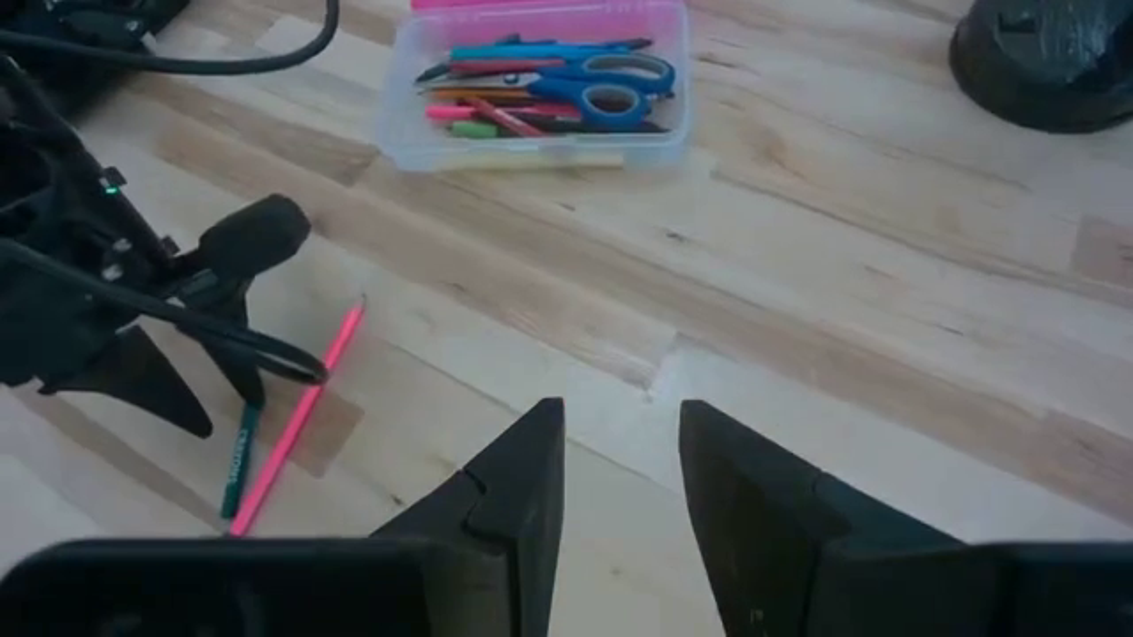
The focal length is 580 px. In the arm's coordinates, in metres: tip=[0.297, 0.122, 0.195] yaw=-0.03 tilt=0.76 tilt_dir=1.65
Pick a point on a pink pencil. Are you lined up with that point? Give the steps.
Pink pencil: at (351, 319)
Spot straight below the gripper: (628, 509)
Offset right in the picture ~ -0.177 m
Offset up in the picture ~ 0.120 m
Picture right, in the arm's axes = (cos(yaw), sin(yaw)) = (cos(-0.03), sin(-0.03)) = (1.000, -0.030)
Picture up, in the arm's axes = (-sin(yaw), cos(yaw)) = (0.030, 1.000)
Move = offset right * picture right + offset up * picture up = -0.177 * (1.000, -0.030) + 0.120 * (0.030, 1.000) = (-0.173, 0.125) m
Target = tip + move = (0.297, 0.122) + (-0.173, 0.125) = (0.124, 0.247) m
Length of the move = sqrt((-0.173)**2 + 0.125**2) = 0.213 m
Lined up (within 0.02 m)? 0.213 >= 0.02, so no
